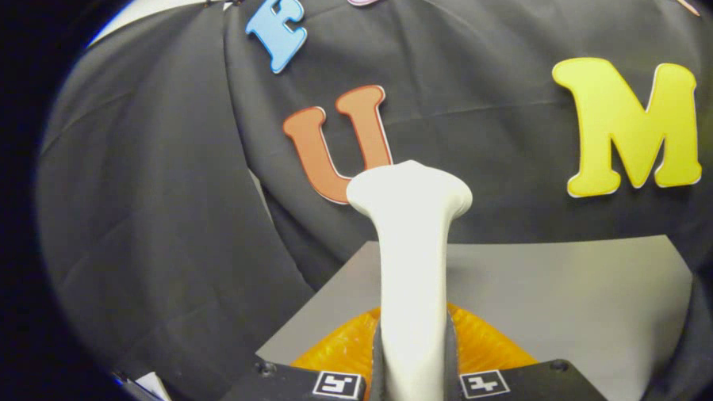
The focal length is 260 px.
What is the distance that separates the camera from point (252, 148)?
66.5 cm

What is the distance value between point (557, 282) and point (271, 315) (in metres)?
0.744

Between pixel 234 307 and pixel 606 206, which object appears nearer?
pixel 606 206

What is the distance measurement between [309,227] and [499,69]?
0.631 metres

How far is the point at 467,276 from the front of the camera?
0.873 ft

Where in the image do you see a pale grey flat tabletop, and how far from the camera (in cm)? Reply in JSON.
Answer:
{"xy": [576, 296], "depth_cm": 16.2}

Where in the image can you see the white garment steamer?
[410,273]

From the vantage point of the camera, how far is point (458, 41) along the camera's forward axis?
0.371 metres

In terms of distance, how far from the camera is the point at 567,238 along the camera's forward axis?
40.5cm

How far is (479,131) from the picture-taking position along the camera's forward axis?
1.432 ft

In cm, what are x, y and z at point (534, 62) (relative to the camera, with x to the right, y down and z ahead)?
(30.8, -30.9, 32.1)

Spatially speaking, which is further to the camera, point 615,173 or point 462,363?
point 615,173

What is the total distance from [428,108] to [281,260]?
62.3 cm

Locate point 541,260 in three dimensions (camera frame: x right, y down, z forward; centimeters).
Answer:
(21.5, 8.4, 23.8)

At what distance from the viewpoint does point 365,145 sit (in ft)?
1.836

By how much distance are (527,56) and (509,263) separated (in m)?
0.430

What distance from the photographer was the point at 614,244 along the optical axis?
19.5 cm

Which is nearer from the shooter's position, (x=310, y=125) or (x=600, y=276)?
(x=600, y=276)

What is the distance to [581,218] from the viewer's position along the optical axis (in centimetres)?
37.5
